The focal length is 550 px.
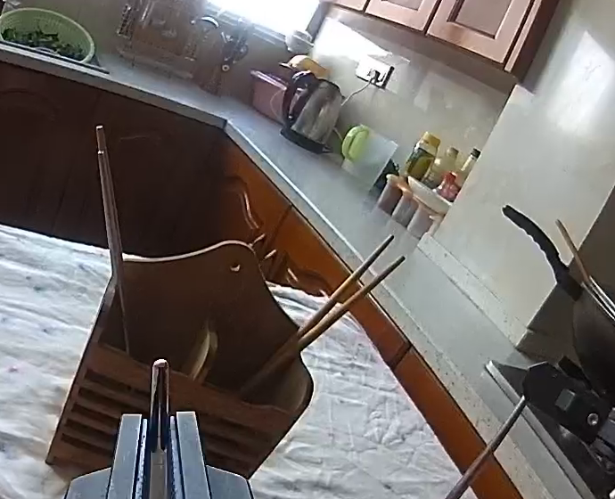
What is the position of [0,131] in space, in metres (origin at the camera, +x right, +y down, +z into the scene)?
(-0.771, -0.322, 1.238)

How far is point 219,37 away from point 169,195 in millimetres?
611

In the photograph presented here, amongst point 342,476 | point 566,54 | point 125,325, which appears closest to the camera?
point 125,325

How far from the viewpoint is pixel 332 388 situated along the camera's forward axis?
0.64 metres

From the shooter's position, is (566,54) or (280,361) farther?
(566,54)

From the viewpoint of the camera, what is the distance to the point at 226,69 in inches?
71.94

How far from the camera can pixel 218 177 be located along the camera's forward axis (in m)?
1.47

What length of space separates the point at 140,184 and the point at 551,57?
1.13 meters

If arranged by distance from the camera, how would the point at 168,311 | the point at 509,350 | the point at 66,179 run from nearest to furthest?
1. the point at 168,311
2. the point at 509,350
3. the point at 66,179

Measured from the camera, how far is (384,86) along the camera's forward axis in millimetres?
1883

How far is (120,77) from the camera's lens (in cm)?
137.8

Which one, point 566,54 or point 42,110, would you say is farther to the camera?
point 42,110

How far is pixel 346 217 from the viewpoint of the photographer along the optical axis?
3.838ft

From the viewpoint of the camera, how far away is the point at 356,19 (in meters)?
2.02

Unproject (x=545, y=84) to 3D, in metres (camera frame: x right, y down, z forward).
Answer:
(0.543, -0.358, 1.101)

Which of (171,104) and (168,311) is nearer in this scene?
(168,311)

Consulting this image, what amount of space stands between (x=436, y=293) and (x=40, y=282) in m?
0.73

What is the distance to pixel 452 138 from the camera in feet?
5.18

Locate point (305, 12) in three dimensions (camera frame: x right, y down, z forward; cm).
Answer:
(3.9, -101.0, 222.1)

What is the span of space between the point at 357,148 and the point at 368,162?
0.05 meters

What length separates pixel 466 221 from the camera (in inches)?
47.69

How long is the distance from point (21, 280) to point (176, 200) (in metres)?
1.08

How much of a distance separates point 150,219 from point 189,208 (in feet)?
0.39
